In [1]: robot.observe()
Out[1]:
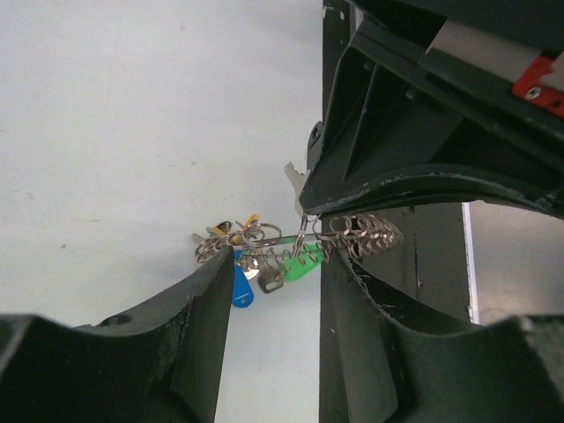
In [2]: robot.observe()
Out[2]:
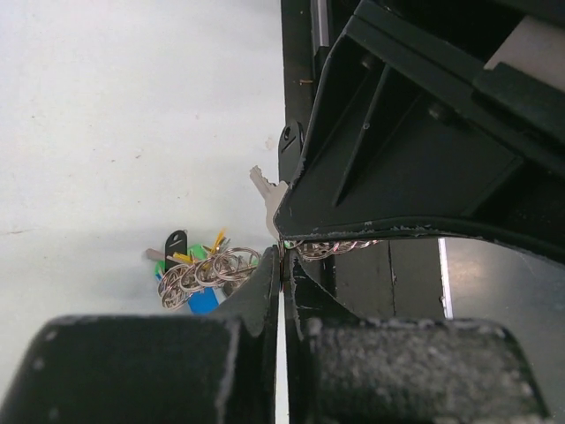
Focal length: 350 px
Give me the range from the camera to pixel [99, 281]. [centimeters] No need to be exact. 28 cm
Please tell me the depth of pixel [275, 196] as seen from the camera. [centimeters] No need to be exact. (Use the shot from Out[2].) 16 cm
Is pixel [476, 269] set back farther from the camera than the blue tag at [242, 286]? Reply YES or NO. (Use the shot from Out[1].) YES
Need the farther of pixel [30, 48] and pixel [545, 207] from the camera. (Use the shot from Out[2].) Pixel [30, 48]
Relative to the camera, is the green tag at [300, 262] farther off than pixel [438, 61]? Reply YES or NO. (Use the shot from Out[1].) YES
